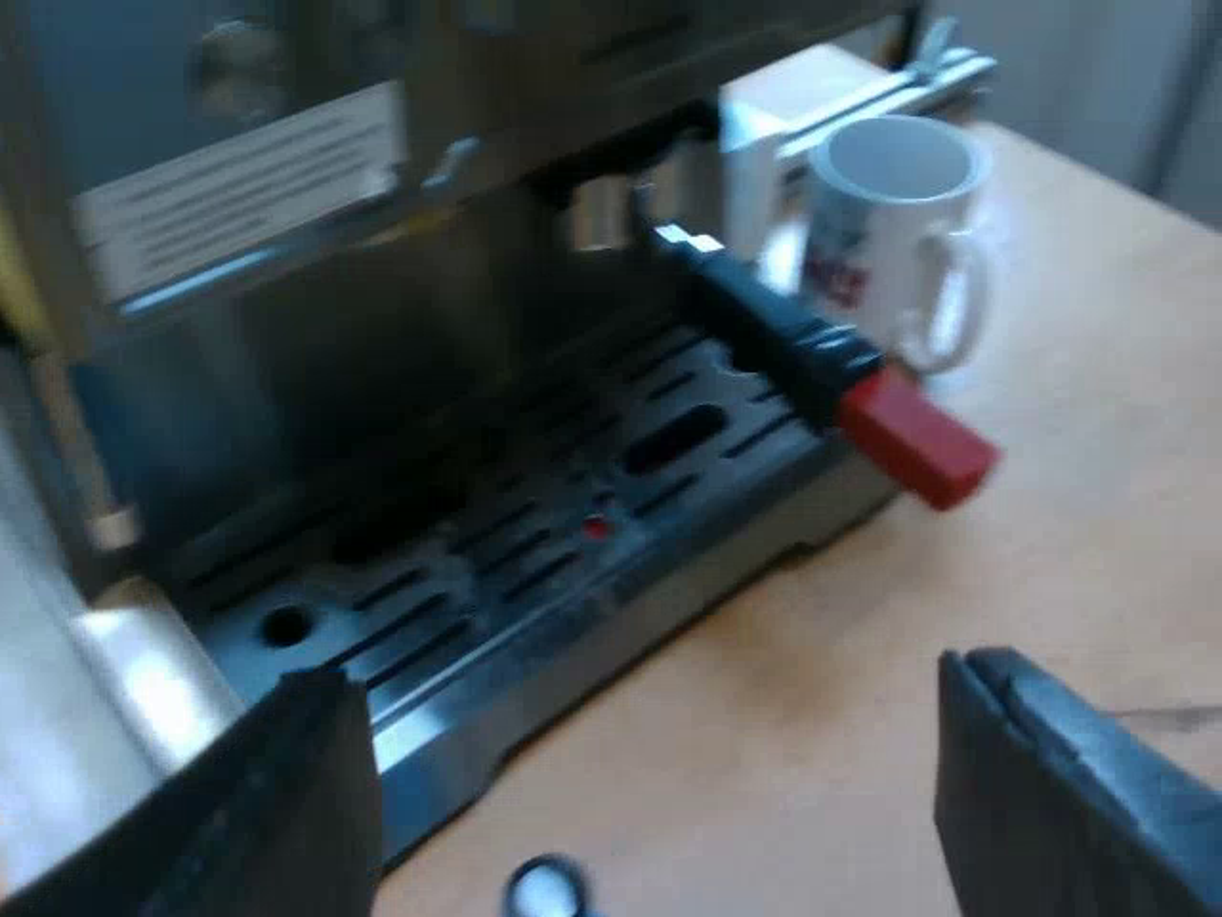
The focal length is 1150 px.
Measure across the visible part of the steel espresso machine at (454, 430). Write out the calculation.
Real size: about 29.0 cm
Edges: (25, 430), (967, 430)
Size in the image = 967 - 25 = 942 px
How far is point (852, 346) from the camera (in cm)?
35.4
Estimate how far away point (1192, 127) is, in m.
1.30
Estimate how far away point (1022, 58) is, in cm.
136.5
